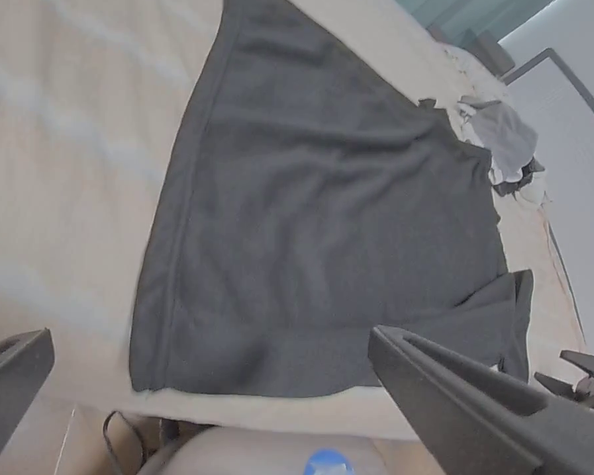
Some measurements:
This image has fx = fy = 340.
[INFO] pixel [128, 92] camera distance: 16 cm.
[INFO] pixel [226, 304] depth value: 16 cm.
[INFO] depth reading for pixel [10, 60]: 11 cm.
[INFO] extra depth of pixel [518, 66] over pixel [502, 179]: 92 cm.
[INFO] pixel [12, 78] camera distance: 11 cm.
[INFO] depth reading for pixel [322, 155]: 26 cm.
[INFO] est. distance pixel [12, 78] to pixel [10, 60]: 1 cm.
